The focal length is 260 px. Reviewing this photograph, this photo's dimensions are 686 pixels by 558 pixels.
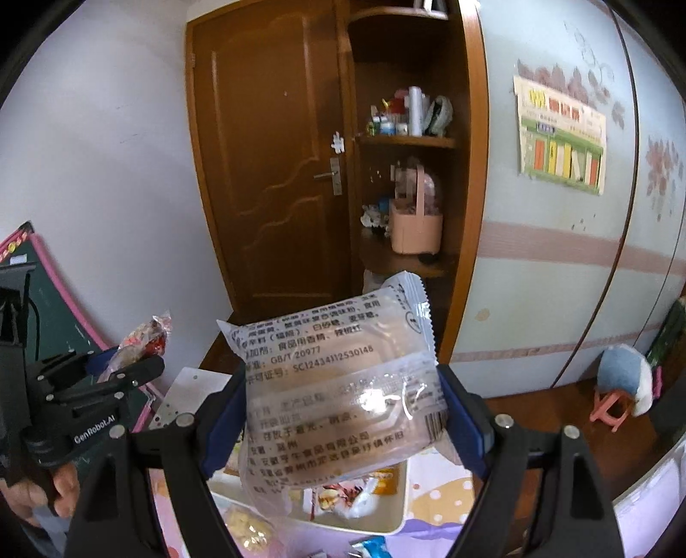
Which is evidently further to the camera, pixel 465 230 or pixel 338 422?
pixel 465 230

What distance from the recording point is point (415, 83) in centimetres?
86.9

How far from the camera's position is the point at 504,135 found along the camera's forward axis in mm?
499

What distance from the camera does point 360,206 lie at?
127.0 centimetres

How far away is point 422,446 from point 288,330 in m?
0.071

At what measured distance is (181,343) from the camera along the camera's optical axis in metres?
1.182

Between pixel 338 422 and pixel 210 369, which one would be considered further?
pixel 210 369

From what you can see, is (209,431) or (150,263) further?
(150,263)

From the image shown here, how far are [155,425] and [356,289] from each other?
127.3cm

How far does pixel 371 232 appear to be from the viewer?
3.608 ft

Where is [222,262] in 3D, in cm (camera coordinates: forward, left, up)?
(153.5, 77.3, 21.0)

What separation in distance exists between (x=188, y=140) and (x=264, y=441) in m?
1.573

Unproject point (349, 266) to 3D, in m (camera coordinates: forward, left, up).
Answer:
(1.492, -0.034, 0.166)

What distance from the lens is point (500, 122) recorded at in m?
0.481

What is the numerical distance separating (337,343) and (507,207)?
74.6cm

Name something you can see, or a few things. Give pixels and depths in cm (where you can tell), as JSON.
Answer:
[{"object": "pink patterned table cover", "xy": [433, 493], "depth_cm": 31.6}, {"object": "clear wrapped brown cake", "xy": [338, 386]}]

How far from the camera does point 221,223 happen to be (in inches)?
55.31

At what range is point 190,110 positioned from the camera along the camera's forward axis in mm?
989
